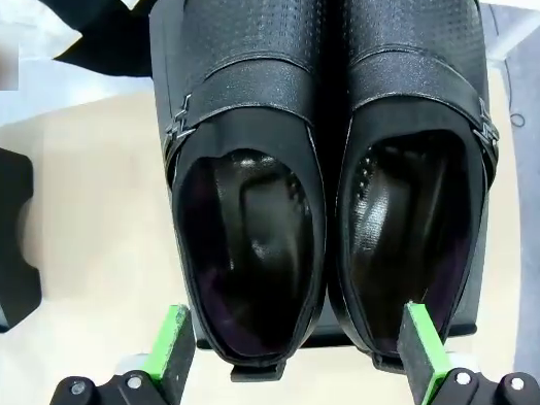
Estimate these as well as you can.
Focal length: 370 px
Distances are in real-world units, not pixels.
the spot at <94, 250> ↔ the spot at <136, 351> distance: 0.110m
the spot at <239, 331> / the spot at <536, 272> distance: 1.212m
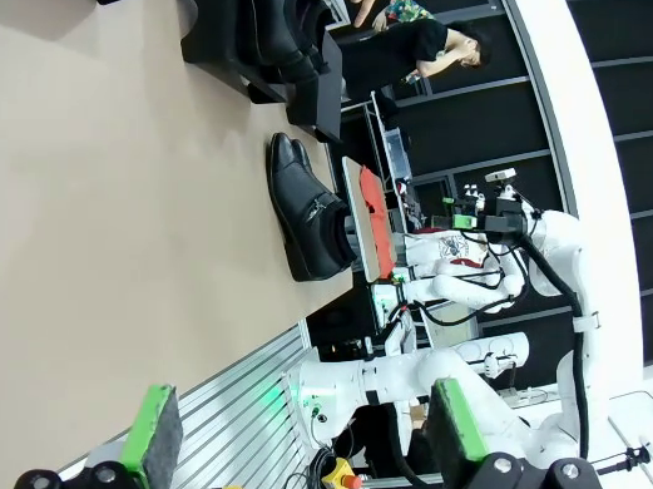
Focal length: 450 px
the spot at <524, 147> ↔ the spot at <538, 203> distance: 0.633m
the spot at <599, 128> / the spot at <184, 230> distance: 4.835m
